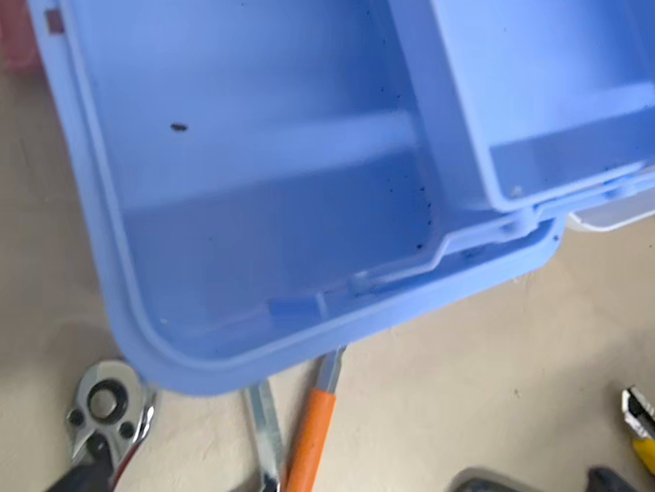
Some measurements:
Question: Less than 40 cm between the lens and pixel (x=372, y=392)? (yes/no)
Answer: Yes.

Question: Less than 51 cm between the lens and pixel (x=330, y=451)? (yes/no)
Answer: Yes.

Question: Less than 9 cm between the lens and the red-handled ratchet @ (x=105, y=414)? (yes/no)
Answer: No.

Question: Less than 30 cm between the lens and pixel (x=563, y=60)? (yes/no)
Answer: Yes.

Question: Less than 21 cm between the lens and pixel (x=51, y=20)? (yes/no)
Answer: Yes.

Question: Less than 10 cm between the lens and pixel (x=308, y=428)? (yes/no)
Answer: No.

